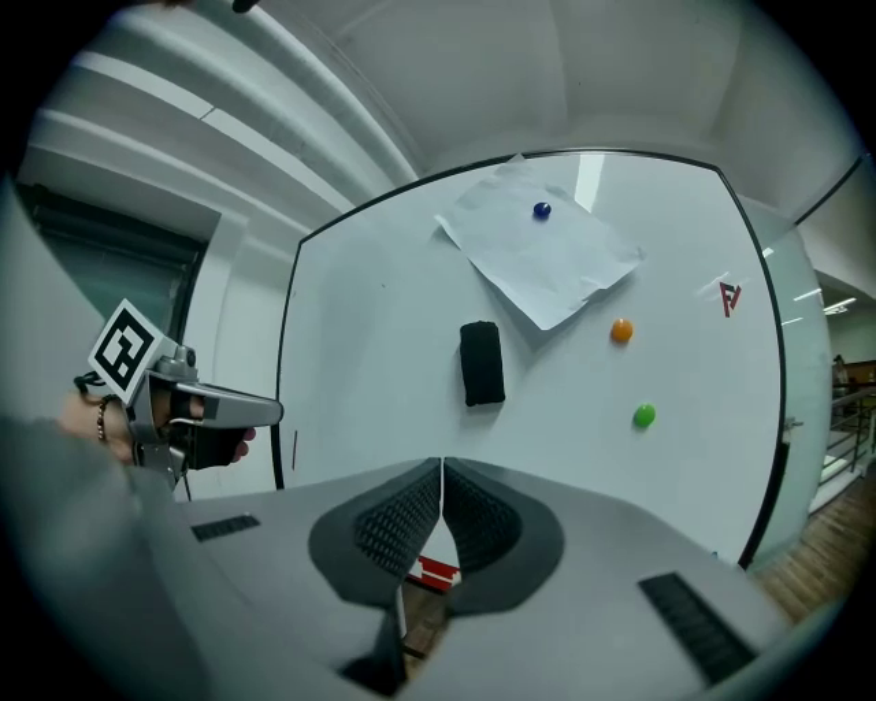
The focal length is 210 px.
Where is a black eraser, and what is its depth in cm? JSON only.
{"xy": [479, 340], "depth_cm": 27.3}
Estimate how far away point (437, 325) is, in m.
0.34
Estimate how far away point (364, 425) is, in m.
0.38
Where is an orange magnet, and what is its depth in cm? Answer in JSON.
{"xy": [622, 329], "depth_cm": 22.3}
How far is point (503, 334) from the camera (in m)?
0.30
